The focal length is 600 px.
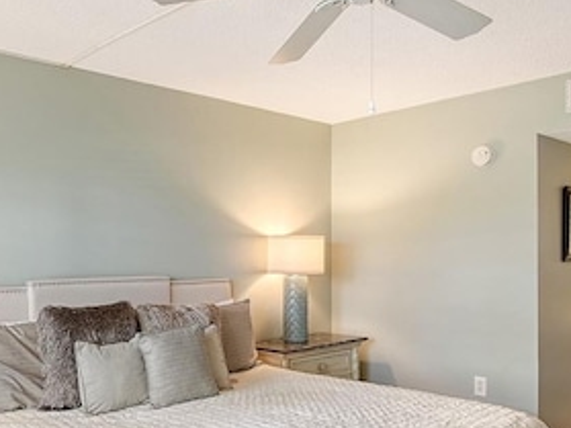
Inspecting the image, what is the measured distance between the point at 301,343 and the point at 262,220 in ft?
3.11

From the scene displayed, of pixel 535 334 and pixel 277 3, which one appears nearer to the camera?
pixel 277 3

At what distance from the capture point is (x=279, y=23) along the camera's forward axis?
9.40ft

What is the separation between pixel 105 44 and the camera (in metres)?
3.03

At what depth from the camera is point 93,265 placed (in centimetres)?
339

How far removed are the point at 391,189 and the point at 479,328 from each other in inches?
46.9

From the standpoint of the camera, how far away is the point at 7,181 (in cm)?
306

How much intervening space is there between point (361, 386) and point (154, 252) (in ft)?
4.97

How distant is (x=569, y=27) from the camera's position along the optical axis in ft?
10.2

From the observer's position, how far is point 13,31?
9.29 feet

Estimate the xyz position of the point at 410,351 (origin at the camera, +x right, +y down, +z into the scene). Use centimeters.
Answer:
(90, 102, 449)

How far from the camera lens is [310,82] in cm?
386

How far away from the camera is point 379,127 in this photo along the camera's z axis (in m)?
4.78

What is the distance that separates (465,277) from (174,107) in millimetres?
2279

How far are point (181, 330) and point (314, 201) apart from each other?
2.25 metres

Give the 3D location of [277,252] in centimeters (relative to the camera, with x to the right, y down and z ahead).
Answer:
(-8, 29, 428)

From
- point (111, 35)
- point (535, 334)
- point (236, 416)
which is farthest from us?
point (535, 334)

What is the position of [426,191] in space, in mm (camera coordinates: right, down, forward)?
(988, -148, 4462)

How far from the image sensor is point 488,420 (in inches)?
97.3

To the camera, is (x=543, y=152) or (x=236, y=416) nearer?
(x=236, y=416)

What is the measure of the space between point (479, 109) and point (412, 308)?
4.78 ft

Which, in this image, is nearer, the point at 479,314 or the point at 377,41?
the point at 377,41

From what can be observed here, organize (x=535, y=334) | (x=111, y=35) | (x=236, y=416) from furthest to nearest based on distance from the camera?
(x=535, y=334), (x=111, y=35), (x=236, y=416)
